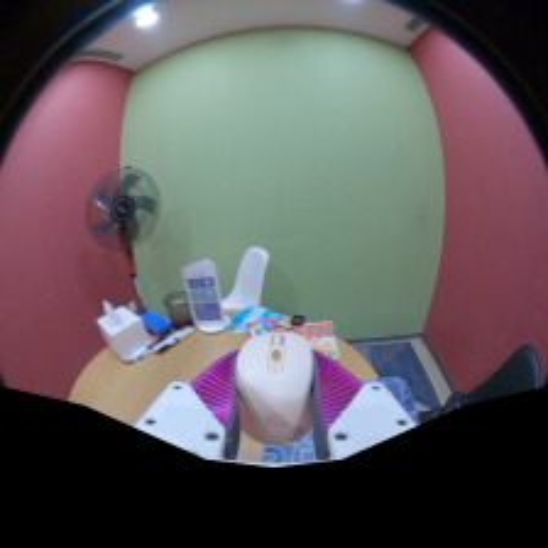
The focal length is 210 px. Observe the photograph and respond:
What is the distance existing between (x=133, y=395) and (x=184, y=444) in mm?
472

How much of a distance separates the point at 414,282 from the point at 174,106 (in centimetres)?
213.9

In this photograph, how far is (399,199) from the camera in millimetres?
1132

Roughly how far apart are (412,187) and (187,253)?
5.206 feet

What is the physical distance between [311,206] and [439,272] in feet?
3.565

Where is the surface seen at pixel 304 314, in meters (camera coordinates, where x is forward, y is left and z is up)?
(1.500, -0.215, -0.292)

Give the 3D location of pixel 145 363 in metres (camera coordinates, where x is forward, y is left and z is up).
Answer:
(0.461, 0.347, -0.242)

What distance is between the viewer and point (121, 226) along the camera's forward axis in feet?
2.967

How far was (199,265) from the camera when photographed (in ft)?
1.879

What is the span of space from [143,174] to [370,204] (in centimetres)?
131.7

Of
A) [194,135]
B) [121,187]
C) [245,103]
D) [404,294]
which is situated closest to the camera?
[121,187]

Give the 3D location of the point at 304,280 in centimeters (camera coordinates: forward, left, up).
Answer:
(140.1, -19.8, -4.4)

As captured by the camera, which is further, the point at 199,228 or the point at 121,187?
the point at 199,228

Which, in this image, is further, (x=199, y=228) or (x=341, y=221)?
(x=199, y=228)

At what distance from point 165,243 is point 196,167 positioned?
58.2cm

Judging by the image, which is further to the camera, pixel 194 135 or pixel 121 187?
pixel 194 135

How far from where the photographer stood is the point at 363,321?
148.4cm

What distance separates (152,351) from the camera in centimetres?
50.2

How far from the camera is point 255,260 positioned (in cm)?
107.7

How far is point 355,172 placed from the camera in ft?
3.641

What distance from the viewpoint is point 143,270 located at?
4.888 ft

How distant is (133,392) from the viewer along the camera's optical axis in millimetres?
357

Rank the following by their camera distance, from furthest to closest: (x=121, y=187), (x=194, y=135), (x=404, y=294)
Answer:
(x=404, y=294) → (x=194, y=135) → (x=121, y=187)
